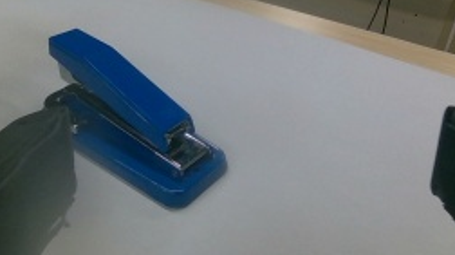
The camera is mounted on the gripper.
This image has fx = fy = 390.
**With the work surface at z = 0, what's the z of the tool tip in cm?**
9.9

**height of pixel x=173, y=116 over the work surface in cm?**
3.7

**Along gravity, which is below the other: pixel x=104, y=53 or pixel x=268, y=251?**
pixel x=268, y=251

